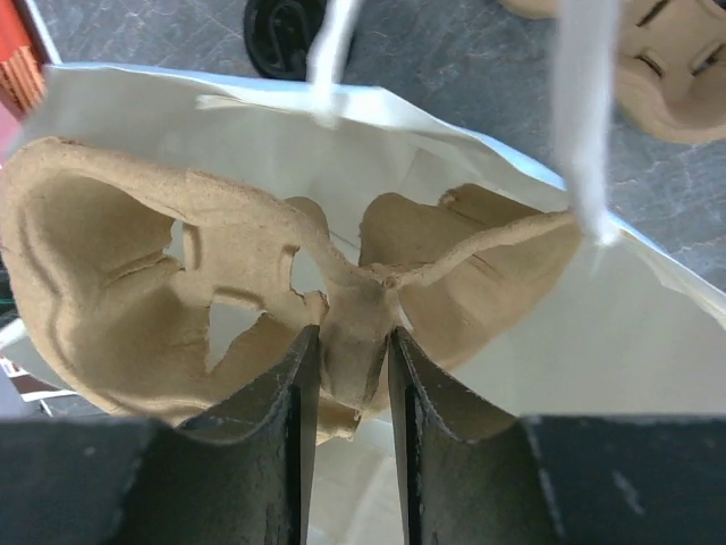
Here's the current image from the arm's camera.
**Which is further into the scene, the spot at (546,118) or the spot at (120,253)?**
The spot at (546,118).

**Find the depth of the spot at (488,319).**
I'd estimate 6.6 inches.

**What's the camera depth reading for the spot at (260,501)?**
2.4 inches or so.

**What's the z-distance of the spot at (623,55) from the camera?**
The camera is 10.7 inches from the spot at (623,55).

**Is the spot at (56,302) less than 4 inches from the camera?**
No

**If you stretched a string from the spot at (120,253) straight to the spot at (370,319), how long would it be?**
About 3.4 inches.

**What's the 3D distance the spot at (623,55) to the spot at (260,501)?**
12.6 inches or so.

